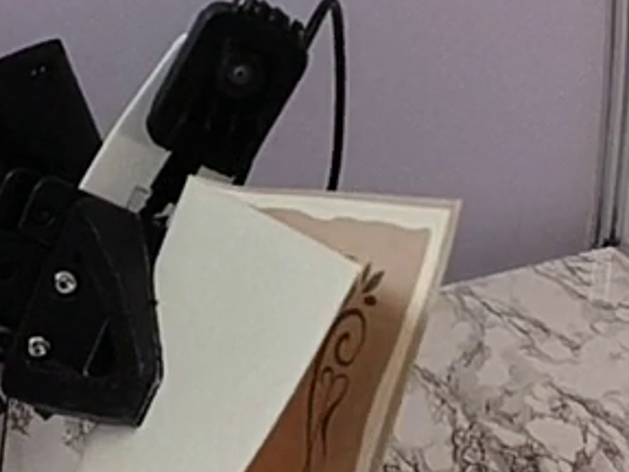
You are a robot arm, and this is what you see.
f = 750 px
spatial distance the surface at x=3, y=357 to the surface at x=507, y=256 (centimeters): 77.1
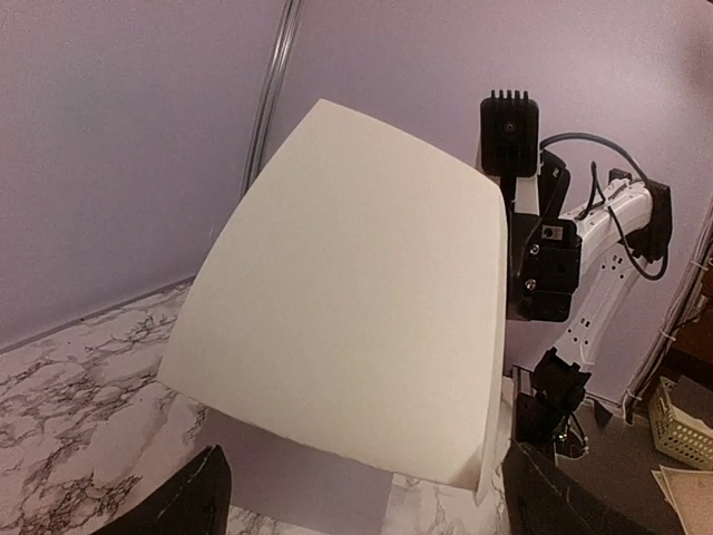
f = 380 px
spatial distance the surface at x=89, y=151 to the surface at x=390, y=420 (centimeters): 63.0
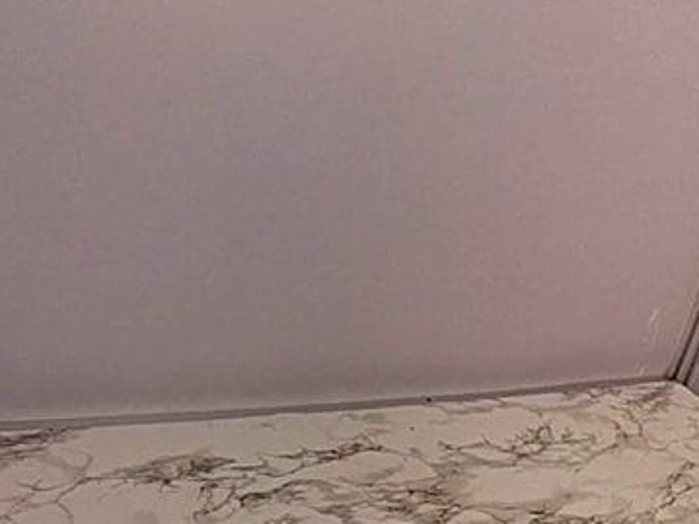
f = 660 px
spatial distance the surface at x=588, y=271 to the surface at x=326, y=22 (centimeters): 44.7
